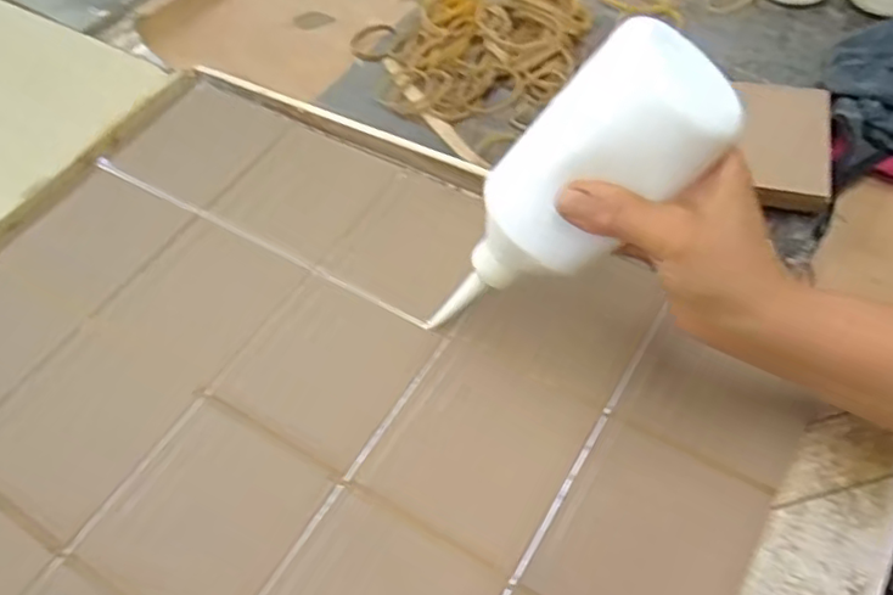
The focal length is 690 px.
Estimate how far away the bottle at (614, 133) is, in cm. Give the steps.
Opposite edges: (428, 329), (704, 53)
Real span ≈ 19.5 cm
Apparent span = sqrt((704 - 428)^2 + (329 - 53)^2) = 390 px
Distance = focal length * real span / apparent span = 690 * 19.5 / 390 = 34.5 cm
